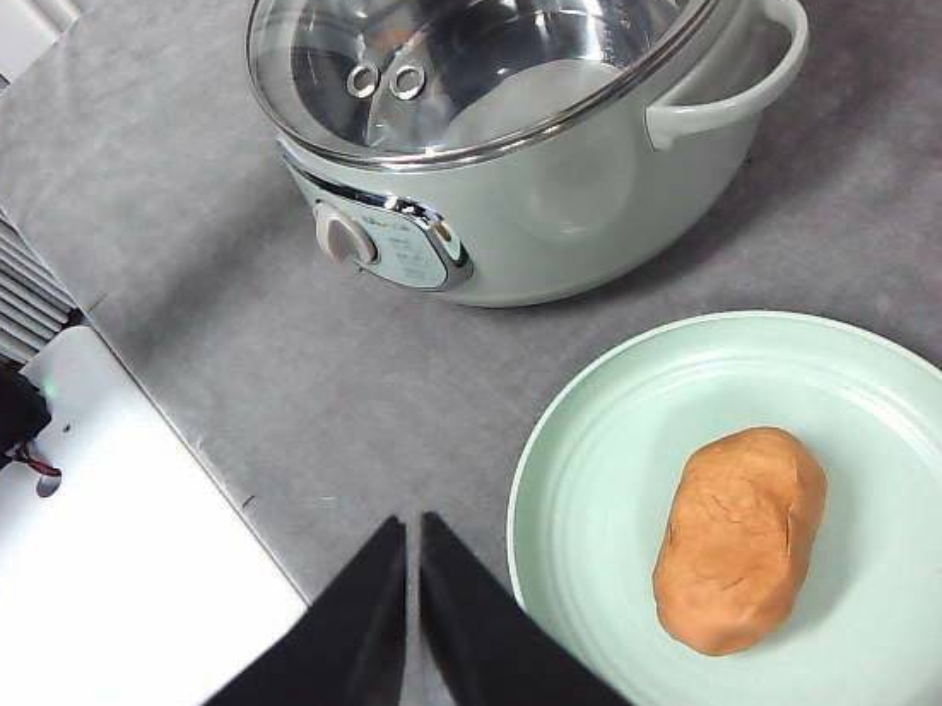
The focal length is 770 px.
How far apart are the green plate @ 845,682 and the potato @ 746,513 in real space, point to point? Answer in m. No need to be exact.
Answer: About 0.08 metres apart.
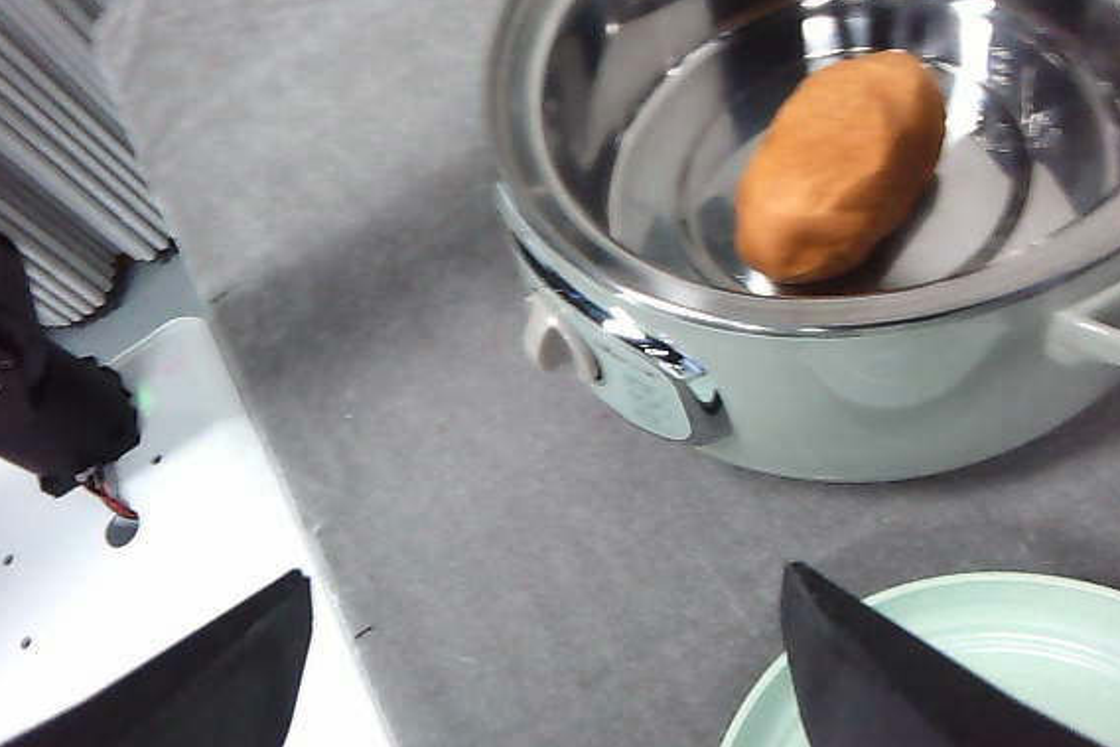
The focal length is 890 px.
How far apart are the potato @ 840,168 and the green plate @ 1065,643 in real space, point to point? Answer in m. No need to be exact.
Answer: About 0.17 metres apart.
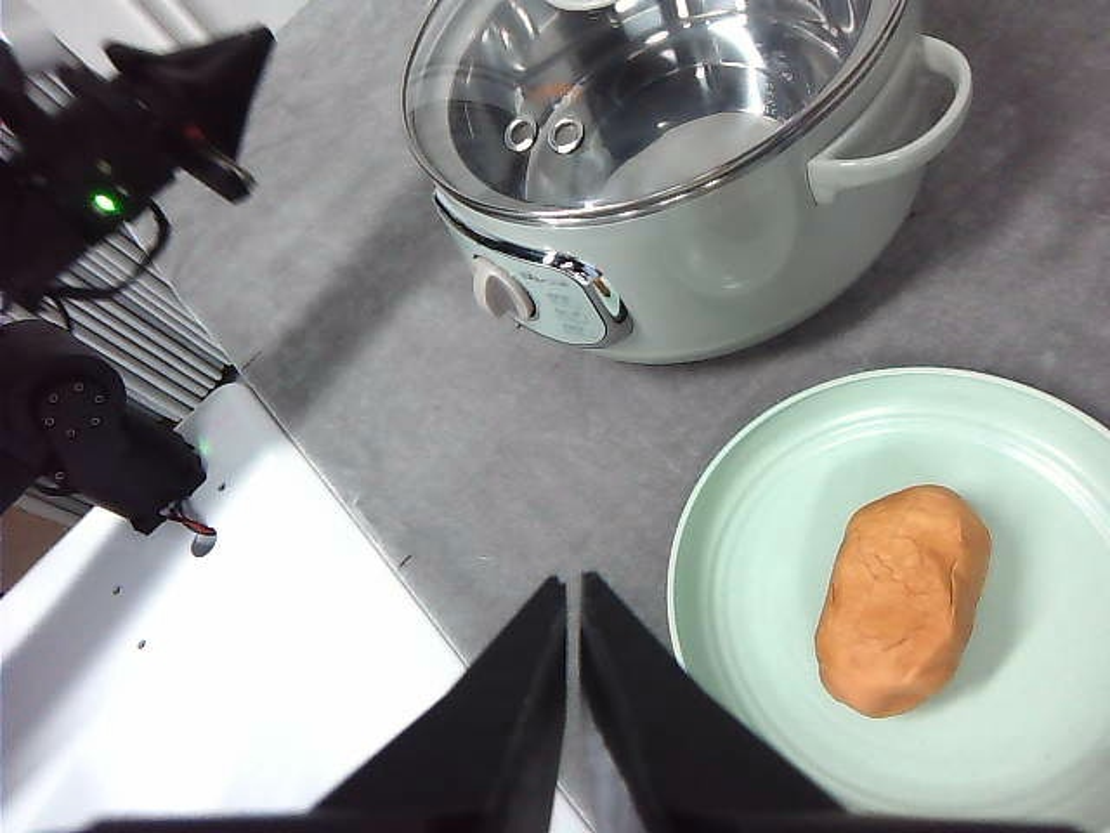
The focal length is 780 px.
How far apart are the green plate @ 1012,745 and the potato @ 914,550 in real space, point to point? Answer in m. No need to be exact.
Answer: About 0.08 metres apart.
